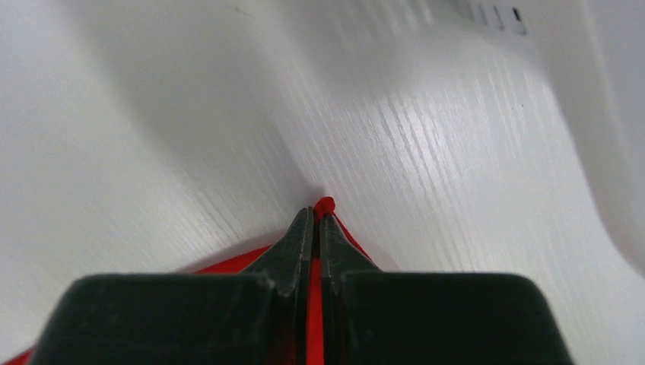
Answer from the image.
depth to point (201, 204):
0.15 meters
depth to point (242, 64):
0.13 meters
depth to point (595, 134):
0.15 meters
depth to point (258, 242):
0.16 meters
